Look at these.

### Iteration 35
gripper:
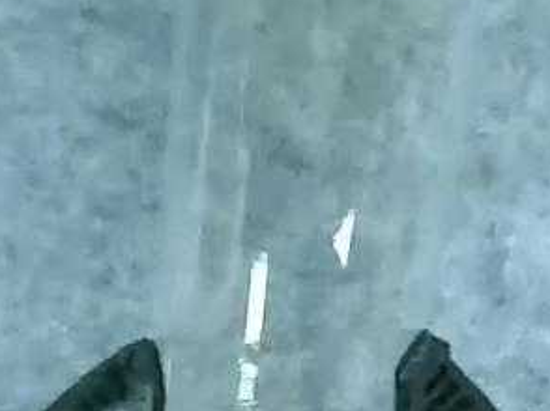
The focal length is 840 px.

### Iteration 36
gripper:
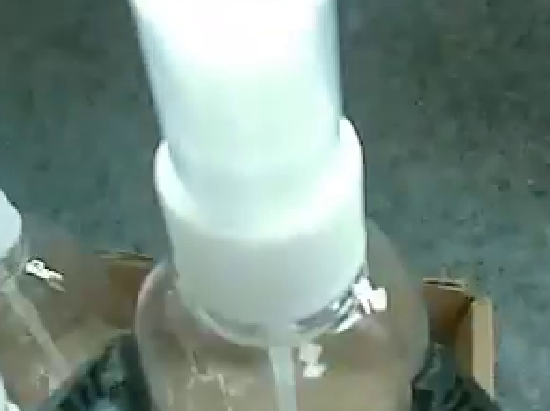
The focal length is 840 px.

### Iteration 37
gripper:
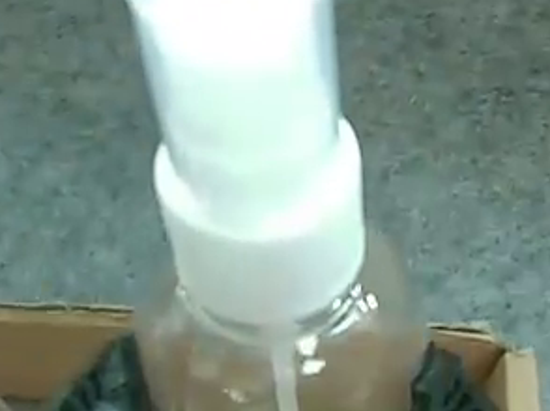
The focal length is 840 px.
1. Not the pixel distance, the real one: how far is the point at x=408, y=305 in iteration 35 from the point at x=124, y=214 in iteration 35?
About 2.0 in.

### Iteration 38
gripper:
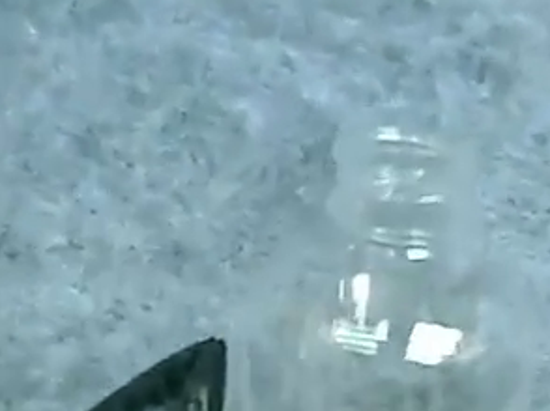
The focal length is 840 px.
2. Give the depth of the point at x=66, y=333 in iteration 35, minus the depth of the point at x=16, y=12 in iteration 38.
0.9 in.

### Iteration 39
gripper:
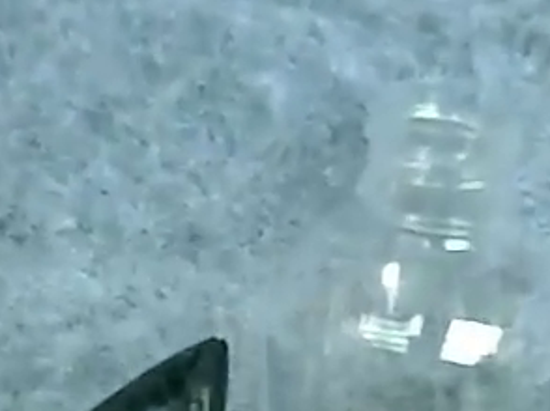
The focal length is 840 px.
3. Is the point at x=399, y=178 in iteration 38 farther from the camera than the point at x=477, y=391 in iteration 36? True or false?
True.

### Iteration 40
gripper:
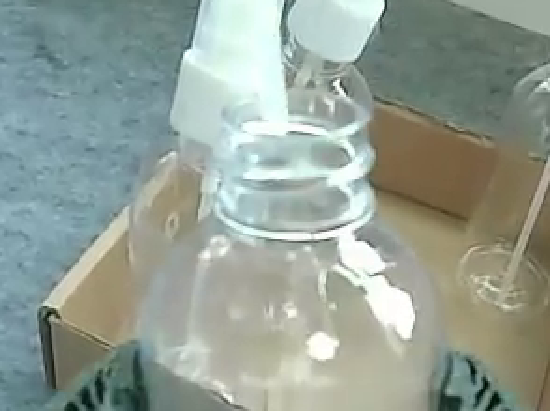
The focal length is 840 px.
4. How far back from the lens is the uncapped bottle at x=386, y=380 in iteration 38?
About 5.4 in.
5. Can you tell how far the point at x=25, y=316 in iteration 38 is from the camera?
About 5.8 in.
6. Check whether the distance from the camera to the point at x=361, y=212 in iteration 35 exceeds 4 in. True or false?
True.
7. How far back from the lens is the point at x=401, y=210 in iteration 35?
About 5.6 in.
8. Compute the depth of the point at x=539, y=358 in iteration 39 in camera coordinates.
About 5.0 in.
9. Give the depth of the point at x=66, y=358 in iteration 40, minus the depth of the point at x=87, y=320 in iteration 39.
4.1 in.
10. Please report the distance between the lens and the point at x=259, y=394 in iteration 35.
About 5.8 in.
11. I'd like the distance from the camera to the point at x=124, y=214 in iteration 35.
About 5.6 in.
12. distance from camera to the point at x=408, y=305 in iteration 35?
About 5.7 in.
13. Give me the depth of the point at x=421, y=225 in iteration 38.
About 5.3 in.
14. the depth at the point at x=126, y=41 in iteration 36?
About 14.2 in.
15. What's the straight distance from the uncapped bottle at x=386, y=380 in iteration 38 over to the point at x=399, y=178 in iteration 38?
About 1.3 in.
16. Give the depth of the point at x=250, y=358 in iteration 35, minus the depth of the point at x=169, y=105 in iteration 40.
-9.2 in.
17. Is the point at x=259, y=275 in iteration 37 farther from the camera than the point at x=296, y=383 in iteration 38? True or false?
False.
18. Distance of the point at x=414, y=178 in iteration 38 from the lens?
About 5.1 in.
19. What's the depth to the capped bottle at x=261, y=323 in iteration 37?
About 4.0 in.
